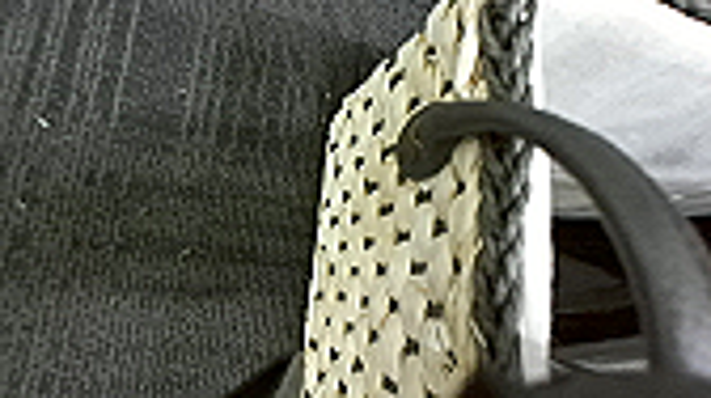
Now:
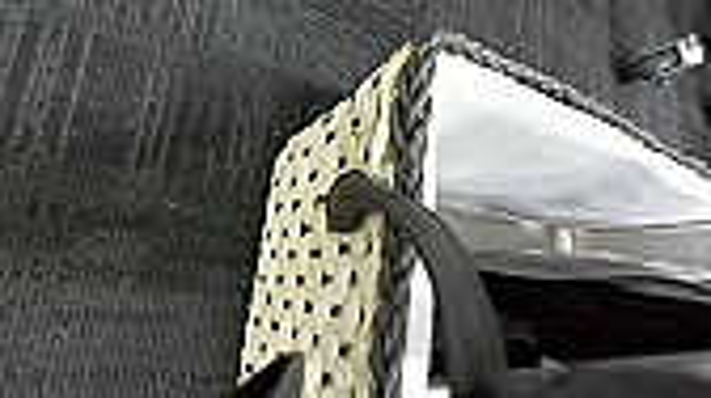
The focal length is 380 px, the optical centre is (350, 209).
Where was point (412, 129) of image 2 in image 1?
[510, 34]
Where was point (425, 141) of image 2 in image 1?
[531, 46]
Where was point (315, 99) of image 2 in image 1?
[367, 60]
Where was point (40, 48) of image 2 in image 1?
[89, 14]
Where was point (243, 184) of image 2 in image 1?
[297, 151]
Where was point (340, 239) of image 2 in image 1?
[418, 187]
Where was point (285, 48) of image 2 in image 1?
[334, 5]
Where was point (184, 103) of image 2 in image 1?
[233, 67]
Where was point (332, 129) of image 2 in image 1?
[398, 70]
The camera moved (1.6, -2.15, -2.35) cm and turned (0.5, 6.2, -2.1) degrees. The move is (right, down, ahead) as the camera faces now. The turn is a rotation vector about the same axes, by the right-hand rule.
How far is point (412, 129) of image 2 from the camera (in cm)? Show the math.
In image 1: (510, 34)
Lens distortion: small
With the camera's turn undone = (510, 34) rotated by (-0.5, -6.2, 2.1) degrees = (469, 50)
Disparity in y = 50 − 129 = -79 px
Pixels from centre = 50 − 209 = -159 px
Depth = (focal length × move down − pixels from centre × move ahead) ÷ disparity = (380 × (-2.15) − (-159) × (-2.35)) ÷ (-79) = (-817 − 373.65) ÷ (-79) = -1190.65 ÷ (-79) = 15.1 cm
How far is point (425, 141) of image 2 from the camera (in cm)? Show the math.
In image 1: (531, 46)
Lens distortion: small
With the camera's turn undone = (531, 46) rotated by (-0.5, -6.2, 2.1) degrees = (488, 63)
Disparity in y = 63 − 141 = -78 px
Pixels from centre = 63 − 209 = -146 px
Depth = (focal length × move down − pixels from centre × move ahead) ÷ disparity = (380 × (-2.15) − (-146) × (-2.35)) ÷ (-78) = (-817 − 343.1) ÷ (-78) = -1160.1 ÷ (-78) = 14.9 cm
